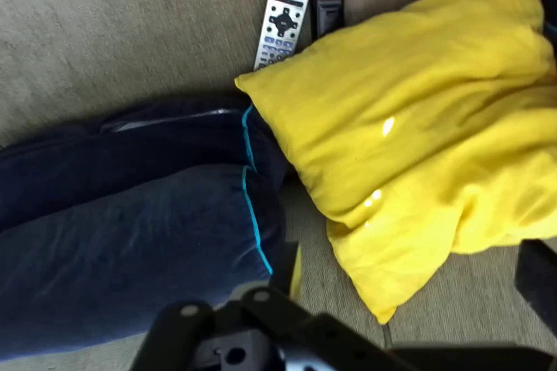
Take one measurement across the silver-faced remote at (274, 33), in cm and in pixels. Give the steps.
Physical size ~ 5.0 cm
Edge pixels: (261, 31), (297, 38)
Apparent size = sqrt((297 - 261)**2 + (38 - 31)**2) = 37 px
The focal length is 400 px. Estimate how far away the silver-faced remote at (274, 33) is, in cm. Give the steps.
Depth = focal length * physical size / apparent size = 400 * 5.0 / 37 = 54.1 cm
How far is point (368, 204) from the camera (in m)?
0.50
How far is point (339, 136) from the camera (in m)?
0.51
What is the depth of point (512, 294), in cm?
51.4
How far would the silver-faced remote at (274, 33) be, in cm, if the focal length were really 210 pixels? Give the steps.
Depth = focal length * physical size / apparent size = 210 * 5.0 / 37 = 28.4 cm
